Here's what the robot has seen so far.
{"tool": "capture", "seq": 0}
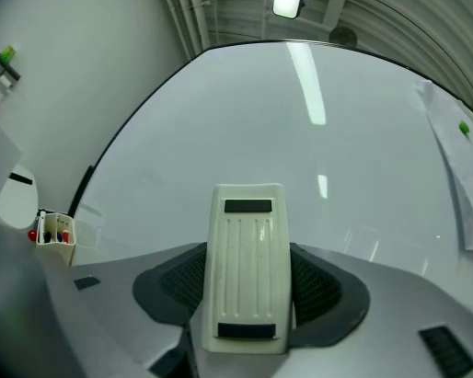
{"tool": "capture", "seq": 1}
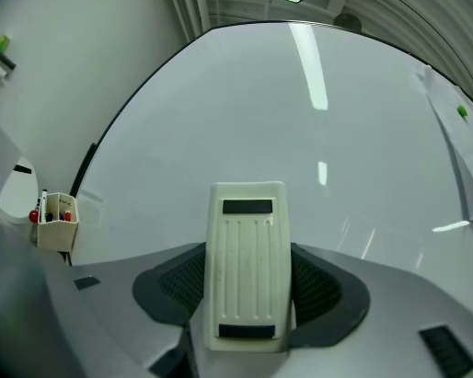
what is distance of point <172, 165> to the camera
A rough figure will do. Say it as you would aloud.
Seventeen centimetres

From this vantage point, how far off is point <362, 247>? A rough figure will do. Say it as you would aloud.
Nine centimetres

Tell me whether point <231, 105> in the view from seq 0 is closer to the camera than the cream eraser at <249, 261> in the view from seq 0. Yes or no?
No

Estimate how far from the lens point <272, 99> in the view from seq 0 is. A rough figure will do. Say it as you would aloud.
Seventeen centimetres

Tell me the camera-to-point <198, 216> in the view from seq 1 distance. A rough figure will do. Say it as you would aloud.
Fourteen centimetres

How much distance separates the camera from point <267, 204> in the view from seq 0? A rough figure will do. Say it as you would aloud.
Ten centimetres

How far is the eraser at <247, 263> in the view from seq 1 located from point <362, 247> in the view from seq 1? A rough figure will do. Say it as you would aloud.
Ten centimetres

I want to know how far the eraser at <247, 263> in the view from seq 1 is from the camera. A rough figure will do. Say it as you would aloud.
Eight centimetres

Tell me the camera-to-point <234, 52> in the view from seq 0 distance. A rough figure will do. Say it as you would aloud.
Thirty centimetres

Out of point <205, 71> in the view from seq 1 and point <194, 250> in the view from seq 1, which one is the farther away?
Point <205, 71> in the view from seq 1

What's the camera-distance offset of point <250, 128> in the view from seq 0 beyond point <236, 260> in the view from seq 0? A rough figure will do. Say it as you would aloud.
Seven centimetres

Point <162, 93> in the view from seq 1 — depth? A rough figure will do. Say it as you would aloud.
Twenty-four centimetres

